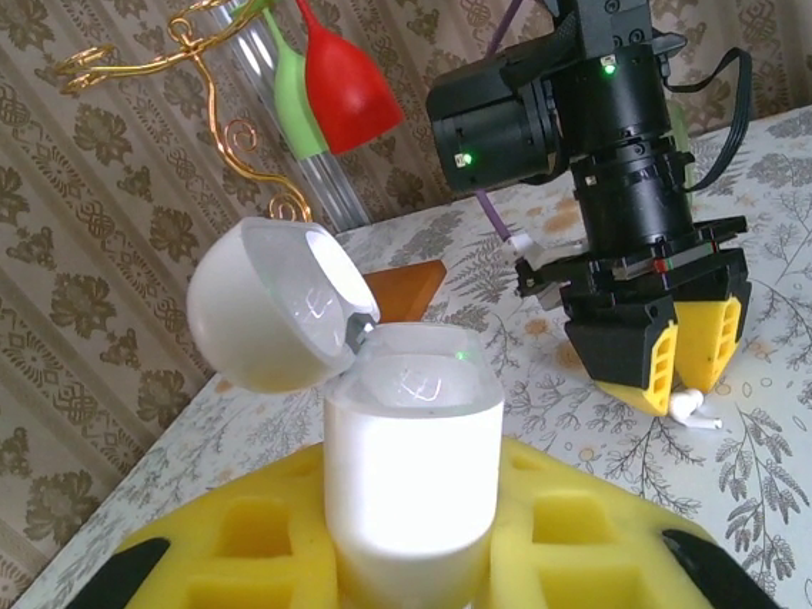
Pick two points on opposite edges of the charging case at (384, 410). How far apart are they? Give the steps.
Real size ≈ 4.9 cm
Opposite edges: (257, 218), (484, 562)
Size in pixels = sqrt((484 - 257)^2 + (562 - 218)^2) = 412 px
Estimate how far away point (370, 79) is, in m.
0.53
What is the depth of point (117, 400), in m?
0.59
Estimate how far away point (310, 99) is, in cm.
54.4
